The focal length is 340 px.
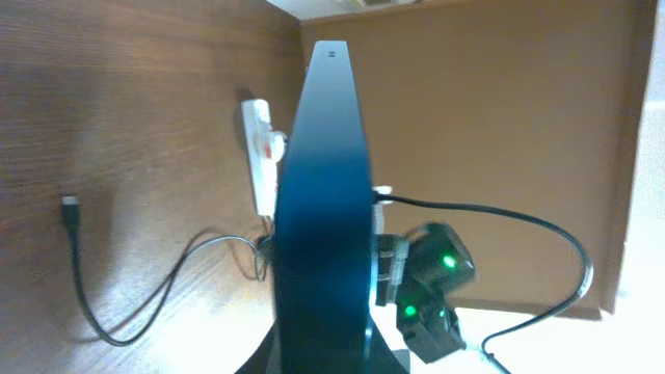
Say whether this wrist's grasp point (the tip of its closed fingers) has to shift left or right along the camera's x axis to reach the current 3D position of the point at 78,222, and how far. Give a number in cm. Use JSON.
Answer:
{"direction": "left", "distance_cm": 21.6}

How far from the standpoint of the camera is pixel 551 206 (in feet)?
2.844

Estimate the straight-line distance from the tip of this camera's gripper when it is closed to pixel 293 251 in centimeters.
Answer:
4.8

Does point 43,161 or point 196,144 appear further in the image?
point 196,144

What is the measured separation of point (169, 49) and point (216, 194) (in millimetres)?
199

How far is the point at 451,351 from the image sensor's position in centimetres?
40.5

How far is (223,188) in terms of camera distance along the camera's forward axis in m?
0.510

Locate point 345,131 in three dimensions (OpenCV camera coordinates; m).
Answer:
(0.003, -0.012, 0.073)

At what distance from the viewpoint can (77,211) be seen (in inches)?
11.14

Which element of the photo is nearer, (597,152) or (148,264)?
(148,264)

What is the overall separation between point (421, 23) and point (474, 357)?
756 millimetres

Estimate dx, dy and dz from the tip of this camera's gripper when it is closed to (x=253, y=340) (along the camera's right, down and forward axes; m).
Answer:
(-0.138, 0.231, 0.488)

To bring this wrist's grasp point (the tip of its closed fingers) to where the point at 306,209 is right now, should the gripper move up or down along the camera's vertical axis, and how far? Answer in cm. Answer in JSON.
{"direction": "up", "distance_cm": 3.0}

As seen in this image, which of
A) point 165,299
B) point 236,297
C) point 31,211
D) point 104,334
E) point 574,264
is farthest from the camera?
point 574,264

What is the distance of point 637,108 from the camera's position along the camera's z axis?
76.3cm

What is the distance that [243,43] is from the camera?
58.6 cm

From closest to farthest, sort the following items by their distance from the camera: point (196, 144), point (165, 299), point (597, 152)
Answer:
point (165, 299), point (196, 144), point (597, 152)

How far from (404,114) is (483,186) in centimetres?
28.4

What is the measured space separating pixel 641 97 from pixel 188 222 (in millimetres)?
974

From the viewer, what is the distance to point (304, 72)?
0.921 metres

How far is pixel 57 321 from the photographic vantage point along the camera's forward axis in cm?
26.5

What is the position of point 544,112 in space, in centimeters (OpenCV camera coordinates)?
(51.5, -18.2, 81.4)

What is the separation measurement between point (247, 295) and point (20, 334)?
349mm

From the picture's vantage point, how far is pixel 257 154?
587mm

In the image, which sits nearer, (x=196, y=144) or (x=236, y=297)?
(x=196, y=144)

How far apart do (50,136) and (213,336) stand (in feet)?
1.076

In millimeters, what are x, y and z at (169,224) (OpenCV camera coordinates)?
(-191, 44, 392)
